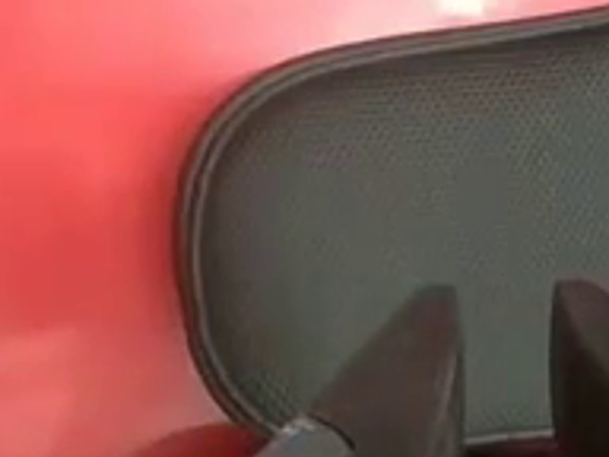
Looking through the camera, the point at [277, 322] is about 21.4 cm away.
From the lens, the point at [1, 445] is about 21.4 cm away.
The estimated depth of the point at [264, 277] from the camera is 21.3 cm.
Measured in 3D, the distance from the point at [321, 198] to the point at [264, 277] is 2.0 cm.
